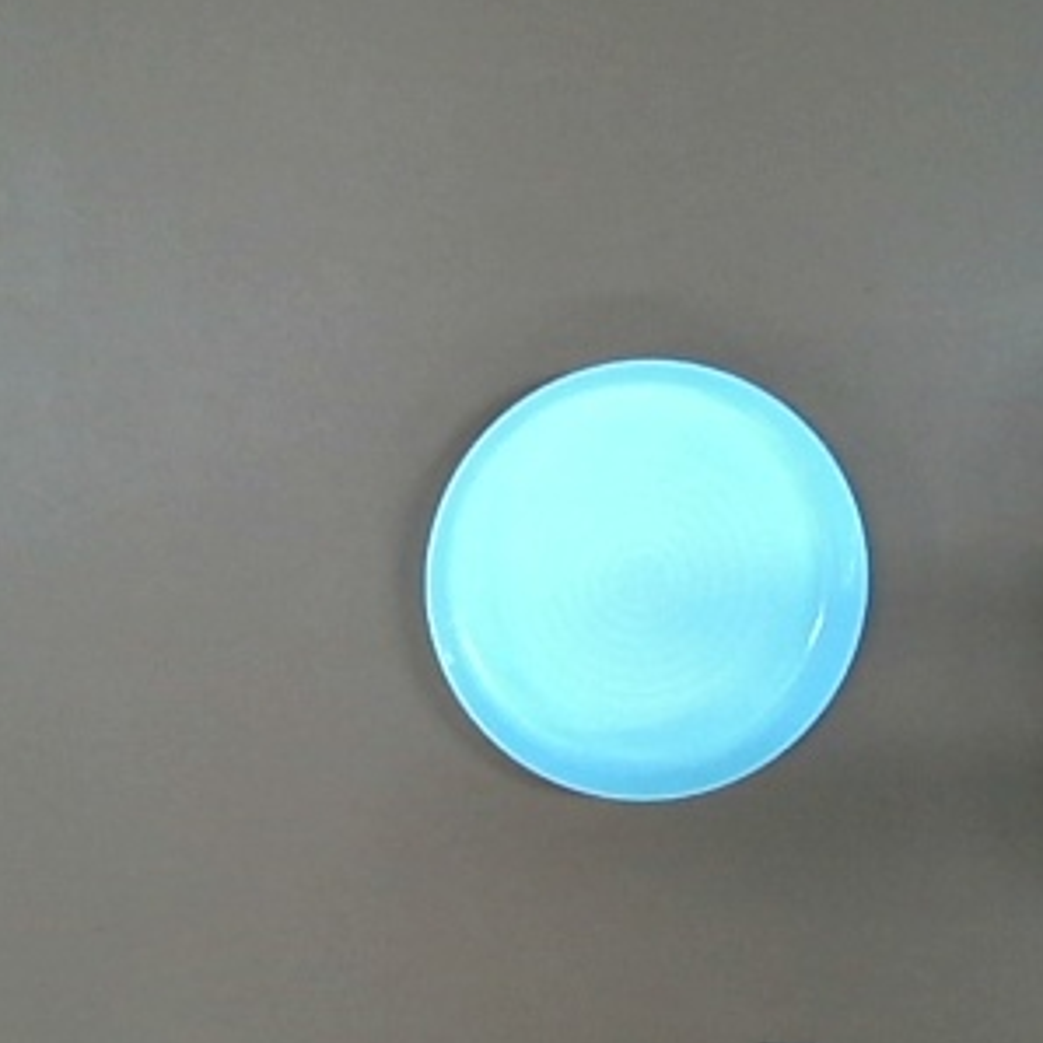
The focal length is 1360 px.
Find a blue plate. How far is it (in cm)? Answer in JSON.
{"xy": [649, 558], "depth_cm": 58.4}
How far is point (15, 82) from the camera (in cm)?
56.8
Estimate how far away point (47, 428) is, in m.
0.582
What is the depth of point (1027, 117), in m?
0.570
